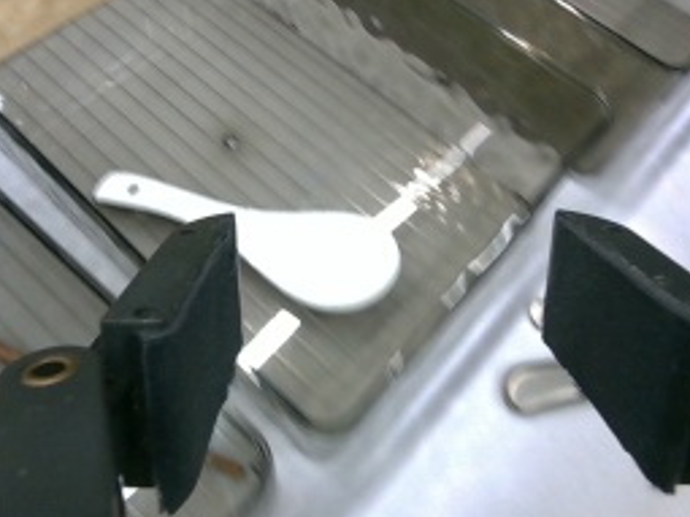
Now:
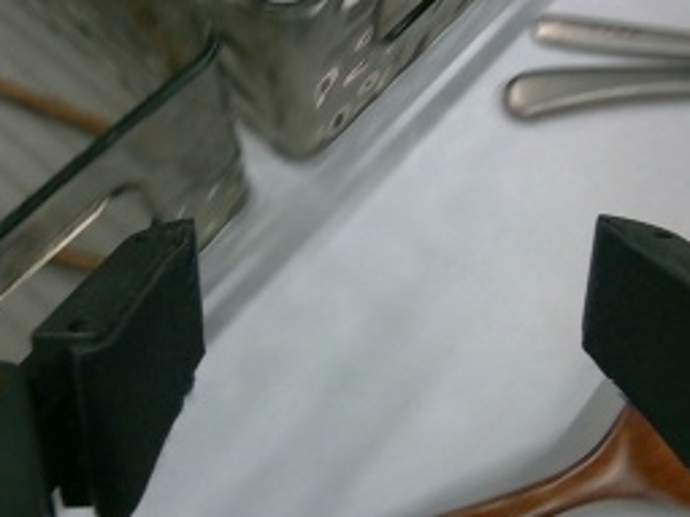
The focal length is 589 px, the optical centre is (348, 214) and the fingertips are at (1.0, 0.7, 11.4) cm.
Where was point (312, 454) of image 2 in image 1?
out of view
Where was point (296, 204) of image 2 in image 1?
[314, 502]
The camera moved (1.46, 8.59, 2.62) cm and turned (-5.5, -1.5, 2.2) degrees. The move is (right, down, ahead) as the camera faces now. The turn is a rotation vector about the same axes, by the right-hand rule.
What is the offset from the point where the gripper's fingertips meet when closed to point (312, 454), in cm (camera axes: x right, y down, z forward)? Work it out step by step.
Same point in image 1: out of view, so can't triangulate
Depth by eye ≈ 16.3 cm
Right of the camera = (x - centre x) · depth / focal length = (312 - 348) · 16.3 / 589 = -1.0 cm
Down from the camera = (y - centre y) · depth / focal length = (454 - 214) · 16.3 / 589 = 6.6 cm
From the fingertips = (right, down, depth) - fingertips = (-1.0, 6.6, 16.3) - (1.0, 0.7, 11.4) = (-2.0, 5.9, 4.9) cm
If I closed now, would that point be between the fingertips? no
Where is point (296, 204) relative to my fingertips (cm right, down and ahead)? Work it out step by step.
Same point in image 1: (314, 502)
Lens distortion: small
Corrected for the turn = (314, 502) rotated by (5.5, 1.5, -2.2) degrees = (340, 435)
Disparity in y = 435 - 204 = 231 px
Pixels from centre = 435 - 214 = 221 px
Depth = (focal length · move down - pixels from centre · move ahead) / disparity = (589 · 8.59 - 221 · 2.62) / 231 = (5059.51 - 579.02) / 231 = 4480.49 / 231 = 19.4 cm
Right of the camera = (x - centre x) · depth / focal length = (296 - 348) · 19.4 / 589 = -1.7 cm
Down from the camera = (y - centre y) · depth / focal length = (204 - 214) · 19.4 / 589 = -0.3 cm
From the fingertips = (right, down, depth) - fingertips = (-1.7, -0.3, 19.4) - (1.0, 0.7, 11.4) = (-2.7, -1.0, 8.0) cm
If I closed now, would that point be between the fingertips? no
